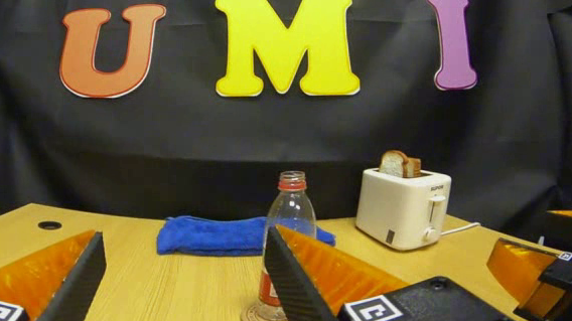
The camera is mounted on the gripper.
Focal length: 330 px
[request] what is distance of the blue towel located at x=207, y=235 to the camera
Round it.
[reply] 23 inches
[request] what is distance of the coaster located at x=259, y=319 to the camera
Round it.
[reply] 14 inches
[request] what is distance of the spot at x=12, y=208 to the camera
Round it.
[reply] 26 inches
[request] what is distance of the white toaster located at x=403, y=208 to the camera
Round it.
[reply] 21 inches
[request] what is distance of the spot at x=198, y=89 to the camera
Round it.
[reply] 27 inches
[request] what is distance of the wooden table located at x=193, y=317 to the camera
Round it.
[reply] 14 inches
